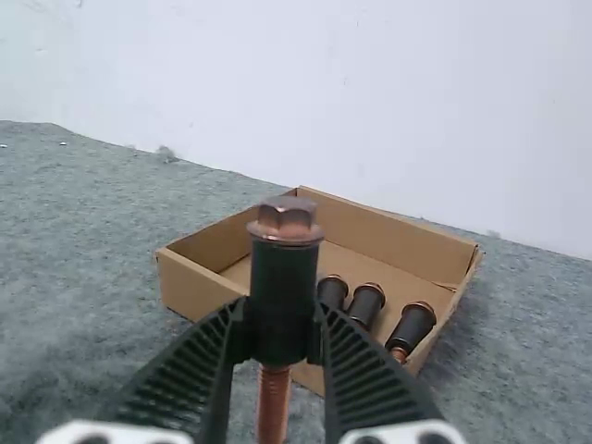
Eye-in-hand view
From the viewpoint of this photo, the bare shank at (273, 399) is 0.126 m away.
From where the picture was taken, the point at (514, 26) is about 0.345 m away.
Measured point to point, the point at (34, 407) and the bare shank at (273, 399) are 0.135 m apart.
The black sleeve at (282, 288) lies at roughly 0.109 m from the camera.
